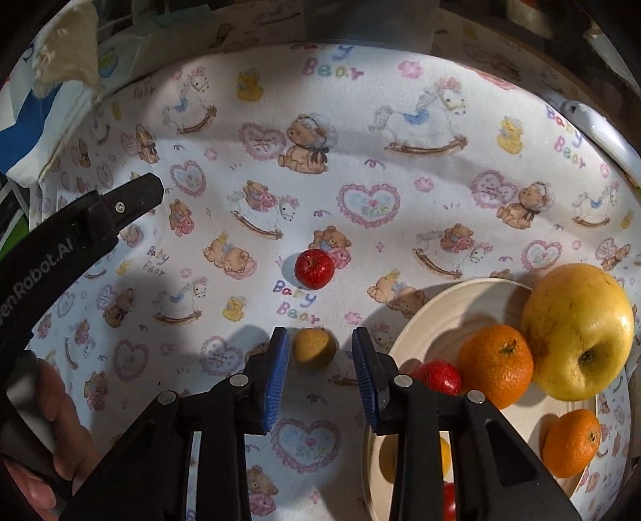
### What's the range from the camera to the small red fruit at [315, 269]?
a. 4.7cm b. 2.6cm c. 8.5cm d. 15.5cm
d

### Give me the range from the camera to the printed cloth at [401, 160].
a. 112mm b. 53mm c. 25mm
a

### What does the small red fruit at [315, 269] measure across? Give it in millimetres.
26mm

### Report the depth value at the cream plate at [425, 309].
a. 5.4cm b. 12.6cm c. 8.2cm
b

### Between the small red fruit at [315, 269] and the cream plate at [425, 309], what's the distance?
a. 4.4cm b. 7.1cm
b

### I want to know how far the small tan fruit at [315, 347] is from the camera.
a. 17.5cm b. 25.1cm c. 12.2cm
c

